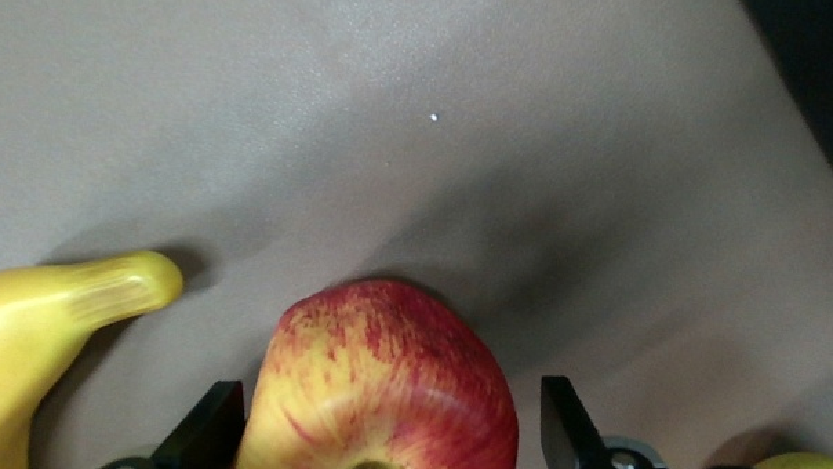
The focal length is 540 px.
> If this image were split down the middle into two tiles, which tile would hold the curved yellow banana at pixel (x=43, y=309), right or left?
left
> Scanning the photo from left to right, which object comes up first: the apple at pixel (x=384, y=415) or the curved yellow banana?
the curved yellow banana
